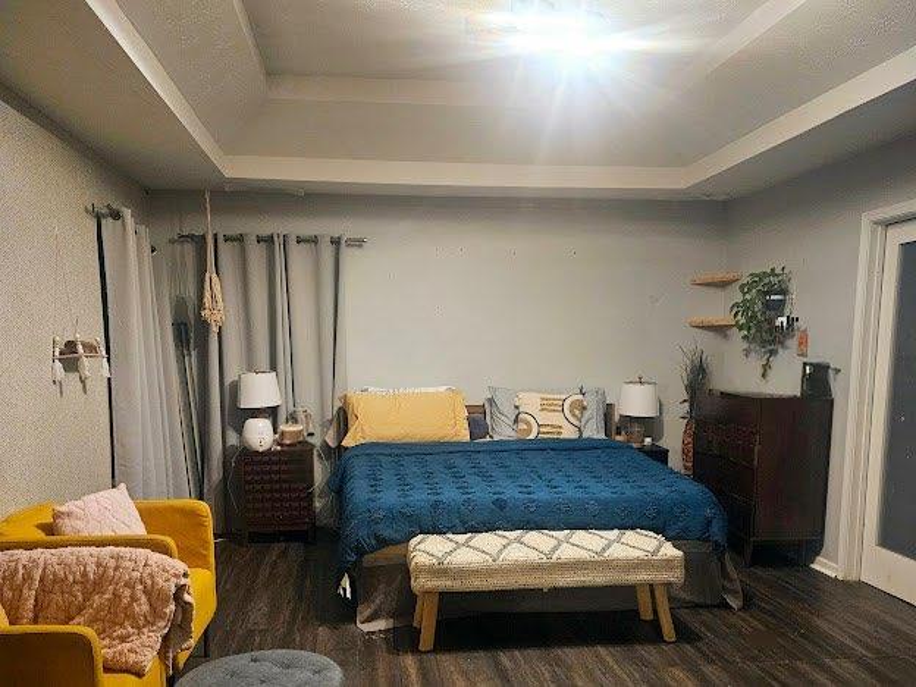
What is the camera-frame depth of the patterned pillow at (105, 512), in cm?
213.7
